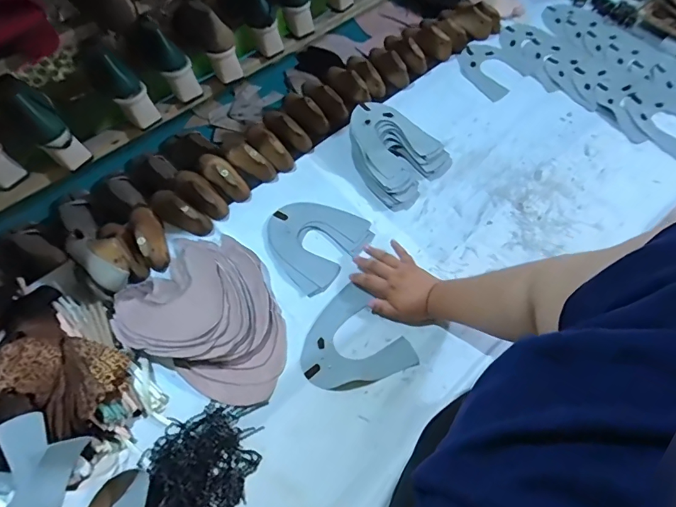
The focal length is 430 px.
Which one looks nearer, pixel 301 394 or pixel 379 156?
pixel 301 394

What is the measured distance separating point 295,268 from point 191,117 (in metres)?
0.616

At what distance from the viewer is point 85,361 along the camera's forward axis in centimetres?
68.0

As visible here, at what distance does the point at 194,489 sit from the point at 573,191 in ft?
2.667

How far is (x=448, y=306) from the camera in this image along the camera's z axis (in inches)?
23.73

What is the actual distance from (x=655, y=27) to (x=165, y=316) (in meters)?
1.227

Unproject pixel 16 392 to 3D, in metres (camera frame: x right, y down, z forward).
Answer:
(-0.450, 0.197, 0.663)

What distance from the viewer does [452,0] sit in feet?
4.107

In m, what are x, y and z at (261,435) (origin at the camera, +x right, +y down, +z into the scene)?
(-0.110, 0.270, 0.657)

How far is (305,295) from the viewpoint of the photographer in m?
0.753

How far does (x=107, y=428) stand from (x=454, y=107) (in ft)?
2.786

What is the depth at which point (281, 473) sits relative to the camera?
0.637 meters

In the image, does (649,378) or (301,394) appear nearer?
(649,378)

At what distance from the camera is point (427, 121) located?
34.17 inches

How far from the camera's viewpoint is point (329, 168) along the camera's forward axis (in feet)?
2.872

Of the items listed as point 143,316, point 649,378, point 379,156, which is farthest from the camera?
point 379,156

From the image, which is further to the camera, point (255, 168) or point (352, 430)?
point (255, 168)

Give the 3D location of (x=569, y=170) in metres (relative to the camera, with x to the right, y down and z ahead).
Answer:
(0.458, -0.164, 0.810)

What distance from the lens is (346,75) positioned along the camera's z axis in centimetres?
91.7

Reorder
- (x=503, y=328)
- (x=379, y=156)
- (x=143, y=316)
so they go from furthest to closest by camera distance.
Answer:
(x=379, y=156) → (x=143, y=316) → (x=503, y=328)

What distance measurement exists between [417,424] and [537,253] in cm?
37.1

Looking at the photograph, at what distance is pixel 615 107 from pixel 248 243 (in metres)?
0.828

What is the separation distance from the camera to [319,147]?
2.963ft
